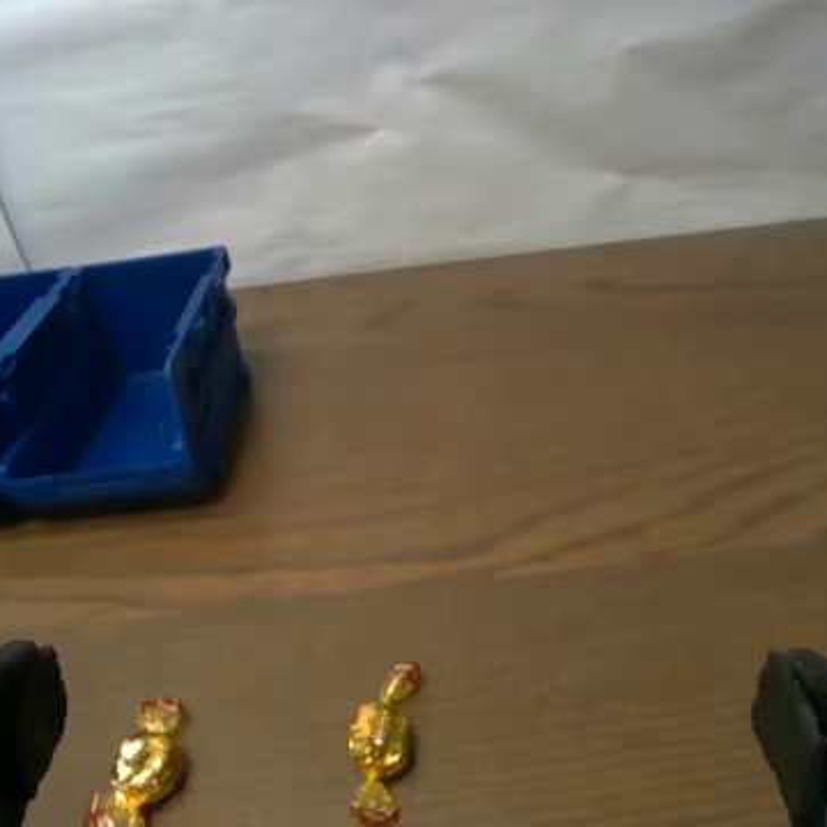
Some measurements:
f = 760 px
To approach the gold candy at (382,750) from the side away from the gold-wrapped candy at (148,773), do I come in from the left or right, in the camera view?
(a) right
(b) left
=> (a)
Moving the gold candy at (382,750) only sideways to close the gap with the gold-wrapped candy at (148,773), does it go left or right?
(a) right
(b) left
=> (b)
